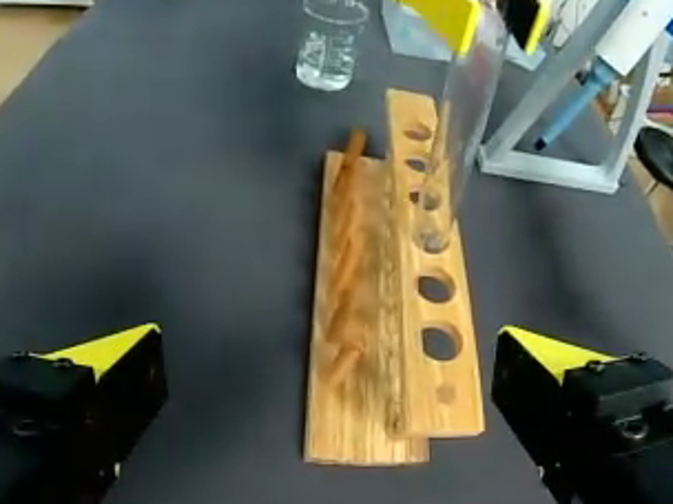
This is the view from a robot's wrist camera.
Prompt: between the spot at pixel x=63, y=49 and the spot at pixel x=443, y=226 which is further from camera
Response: the spot at pixel x=63, y=49

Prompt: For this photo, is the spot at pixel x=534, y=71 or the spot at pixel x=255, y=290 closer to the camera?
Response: the spot at pixel x=255, y=290

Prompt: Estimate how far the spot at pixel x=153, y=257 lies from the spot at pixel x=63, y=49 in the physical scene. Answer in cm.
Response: approx. 31.5 centimetres

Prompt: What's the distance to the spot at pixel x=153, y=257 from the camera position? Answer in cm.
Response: approx. 30.1 centimetres

